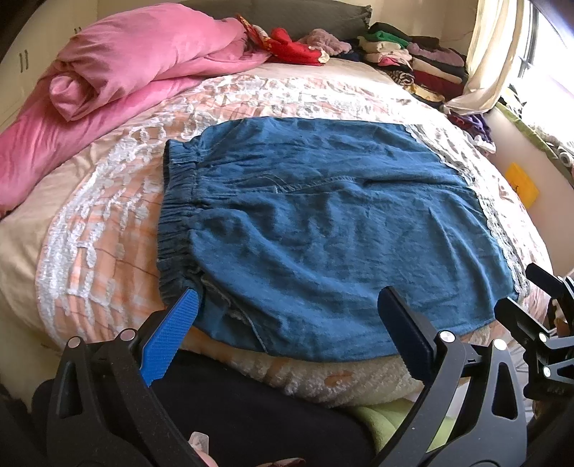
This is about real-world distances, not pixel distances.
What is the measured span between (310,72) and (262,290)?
921 millimetres

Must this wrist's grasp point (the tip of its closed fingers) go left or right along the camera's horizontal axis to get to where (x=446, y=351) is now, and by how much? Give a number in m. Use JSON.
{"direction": "right", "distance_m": 0.056}

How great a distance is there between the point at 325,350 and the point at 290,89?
1.908 ft

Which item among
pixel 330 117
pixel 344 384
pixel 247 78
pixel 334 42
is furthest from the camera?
pixel 334 42

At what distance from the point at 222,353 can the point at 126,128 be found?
422mm

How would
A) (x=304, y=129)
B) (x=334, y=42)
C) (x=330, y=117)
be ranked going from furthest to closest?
(x=334, y=42)
(x=330, y=117)
(x=304, y=129)

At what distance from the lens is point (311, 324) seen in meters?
0.158

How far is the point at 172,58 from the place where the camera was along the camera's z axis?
339mm

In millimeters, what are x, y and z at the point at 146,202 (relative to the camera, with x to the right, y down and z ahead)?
(-160, -31, 216)

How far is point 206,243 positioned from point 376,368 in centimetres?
19.1

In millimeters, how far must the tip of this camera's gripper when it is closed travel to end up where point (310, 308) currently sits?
48

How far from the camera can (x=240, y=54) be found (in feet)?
2.475

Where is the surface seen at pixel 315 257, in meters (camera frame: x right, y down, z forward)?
(0.026, 0.025, 0.194)

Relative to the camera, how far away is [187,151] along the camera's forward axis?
0.817 feet

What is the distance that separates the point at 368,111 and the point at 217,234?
1.545 ft

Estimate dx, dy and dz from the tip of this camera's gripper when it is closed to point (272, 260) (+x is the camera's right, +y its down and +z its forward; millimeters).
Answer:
(-11, -10, 43)

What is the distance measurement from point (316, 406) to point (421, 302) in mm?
145

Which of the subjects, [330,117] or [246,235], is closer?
[246,235]

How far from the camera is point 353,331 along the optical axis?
16.3 centimetres

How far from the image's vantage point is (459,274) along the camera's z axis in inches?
7.60

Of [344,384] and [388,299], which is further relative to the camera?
[344,384]

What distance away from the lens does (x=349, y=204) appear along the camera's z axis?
22.8 cm

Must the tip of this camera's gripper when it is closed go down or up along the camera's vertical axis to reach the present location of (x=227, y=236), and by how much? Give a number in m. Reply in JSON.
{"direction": "up", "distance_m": 0.029}

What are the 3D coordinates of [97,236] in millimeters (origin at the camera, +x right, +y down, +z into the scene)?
(-219, 9, 186)

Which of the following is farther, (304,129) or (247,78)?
(247,78)

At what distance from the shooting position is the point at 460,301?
0.583 feet

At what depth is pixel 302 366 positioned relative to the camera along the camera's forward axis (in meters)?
0.164
